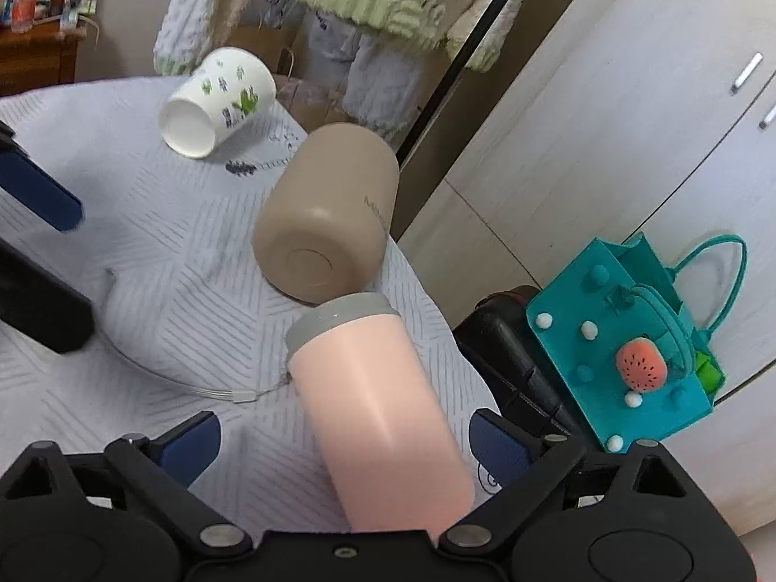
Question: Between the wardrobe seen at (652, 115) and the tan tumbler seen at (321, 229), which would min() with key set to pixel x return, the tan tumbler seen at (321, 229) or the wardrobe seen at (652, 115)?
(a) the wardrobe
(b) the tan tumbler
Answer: (b) the tan tumbler

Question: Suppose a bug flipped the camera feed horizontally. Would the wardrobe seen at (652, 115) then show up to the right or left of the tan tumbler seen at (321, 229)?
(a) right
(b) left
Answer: (b) left

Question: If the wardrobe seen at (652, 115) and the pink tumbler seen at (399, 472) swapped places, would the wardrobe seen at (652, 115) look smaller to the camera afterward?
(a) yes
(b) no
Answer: (b) no

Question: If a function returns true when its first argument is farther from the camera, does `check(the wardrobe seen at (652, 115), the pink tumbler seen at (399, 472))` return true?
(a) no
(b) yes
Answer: (b) yes

